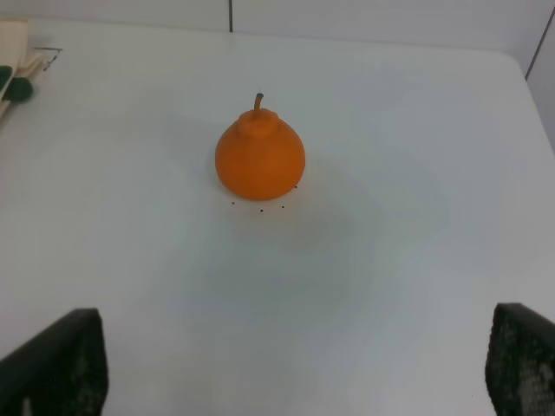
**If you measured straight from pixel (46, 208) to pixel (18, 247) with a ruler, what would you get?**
46mm

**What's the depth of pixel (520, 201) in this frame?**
Approximately 512mm.

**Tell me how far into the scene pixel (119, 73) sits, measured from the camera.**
About 635mm.

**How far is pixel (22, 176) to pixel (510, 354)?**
Around 508mm.

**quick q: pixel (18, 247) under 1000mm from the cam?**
yes

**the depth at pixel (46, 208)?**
The depth is 492mm.

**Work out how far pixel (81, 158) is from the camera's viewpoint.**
It's roughly 538mm from the lens.

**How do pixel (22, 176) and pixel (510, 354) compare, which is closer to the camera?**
Pixel (510, 354), it seems.

